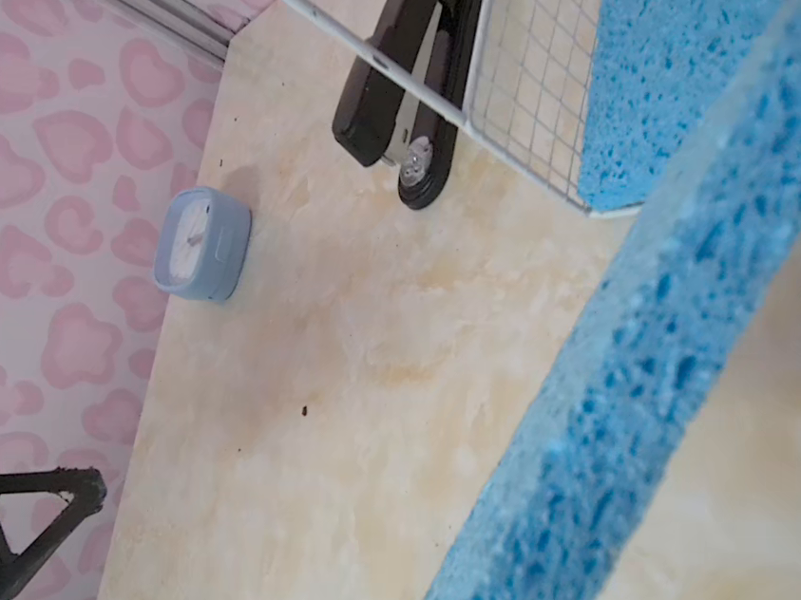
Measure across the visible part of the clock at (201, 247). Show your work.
Physical size ≈ 8.9 cm
Endpoints: (190, 298), (214, 189)
Size in pixels = √((214 - 190)² + (298 - 189)²) = 112 px
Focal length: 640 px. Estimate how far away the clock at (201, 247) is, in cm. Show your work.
Depth = focal length · physical size / size in pixels = 640 · 8.9 / 112 = 50.9 cm
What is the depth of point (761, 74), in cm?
8.6
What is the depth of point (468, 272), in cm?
33.4
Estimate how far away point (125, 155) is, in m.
0.739
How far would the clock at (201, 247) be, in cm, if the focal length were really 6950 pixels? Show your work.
Depth = focal length · physical size / size in pixels = 6950 · 8.9 / 112 = 552.3 cm
